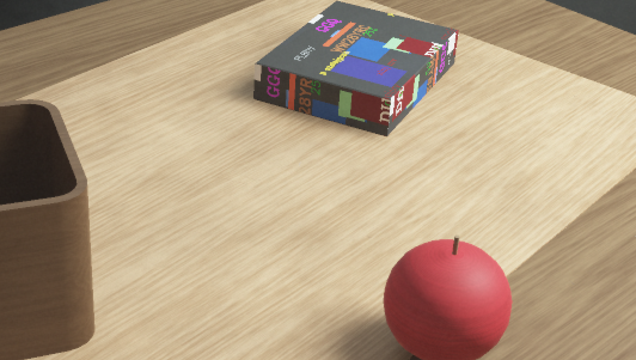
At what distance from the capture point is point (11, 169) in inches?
23.97

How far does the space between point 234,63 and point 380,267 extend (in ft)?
0.89

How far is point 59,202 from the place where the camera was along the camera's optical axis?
1.689 ft

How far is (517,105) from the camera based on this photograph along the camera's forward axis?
32.21 inches

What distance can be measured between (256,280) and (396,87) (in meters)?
0.21

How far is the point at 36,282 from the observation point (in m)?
0.53

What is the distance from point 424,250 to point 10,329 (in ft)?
0.67

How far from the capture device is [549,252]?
0.66 meters

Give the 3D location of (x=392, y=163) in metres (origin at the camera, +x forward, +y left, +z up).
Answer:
(0.737, -0.049, 0.011)

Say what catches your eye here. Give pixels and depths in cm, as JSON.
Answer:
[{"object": "box", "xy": [356, 67], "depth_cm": 78.9}]

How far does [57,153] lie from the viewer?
580mm

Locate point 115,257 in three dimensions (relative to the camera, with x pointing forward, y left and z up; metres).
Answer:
(0.629, 0.113, -0.043)

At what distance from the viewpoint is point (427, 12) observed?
0.96 meters

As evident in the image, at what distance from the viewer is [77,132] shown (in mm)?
746
